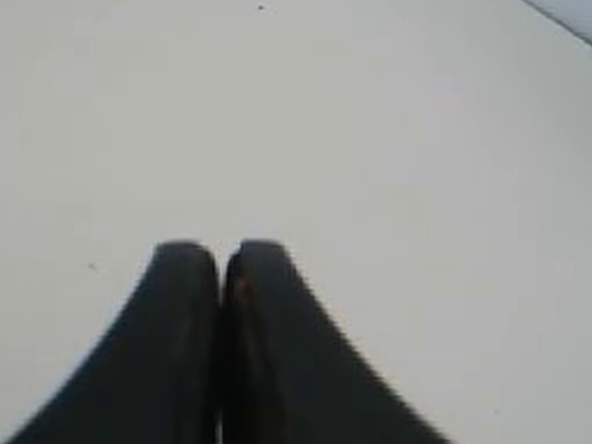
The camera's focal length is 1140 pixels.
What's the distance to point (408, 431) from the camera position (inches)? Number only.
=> 3.3
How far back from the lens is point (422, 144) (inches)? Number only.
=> 20.7
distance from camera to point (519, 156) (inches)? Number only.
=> 20.5
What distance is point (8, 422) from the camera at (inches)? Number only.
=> 16.0
